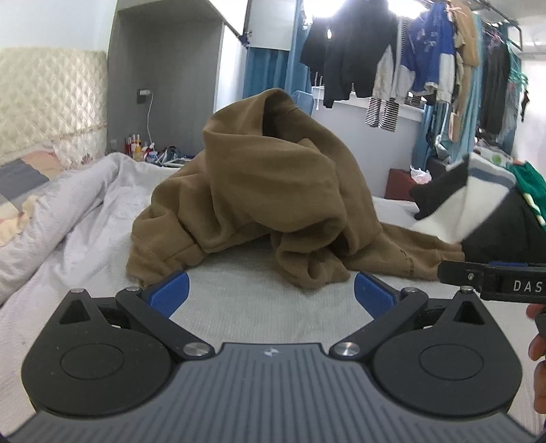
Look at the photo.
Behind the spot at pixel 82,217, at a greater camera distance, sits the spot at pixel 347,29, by 61.1 cm.
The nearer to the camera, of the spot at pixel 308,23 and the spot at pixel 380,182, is the spot at pixel 308,23.
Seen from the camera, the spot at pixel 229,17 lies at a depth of 117.8 cm.
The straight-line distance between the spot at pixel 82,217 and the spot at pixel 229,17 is 137.5 cm.
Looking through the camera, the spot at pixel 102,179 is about 57.6 cm away.
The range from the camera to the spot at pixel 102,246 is 42.6 cm.
